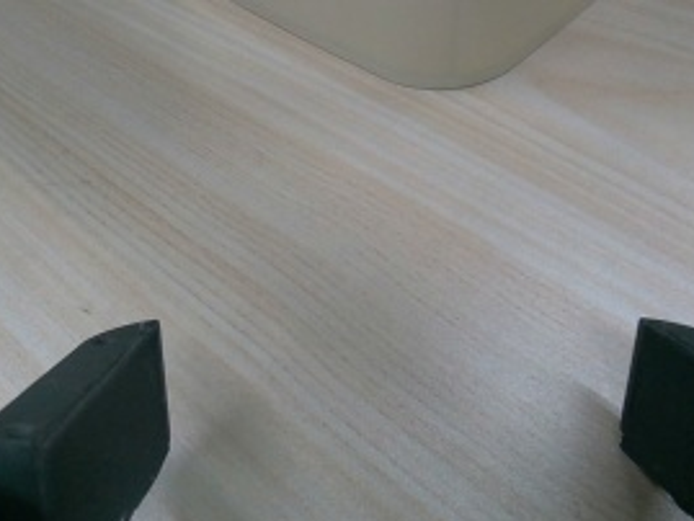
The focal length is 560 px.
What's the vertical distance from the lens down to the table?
0.102 m
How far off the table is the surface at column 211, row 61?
0.000 m
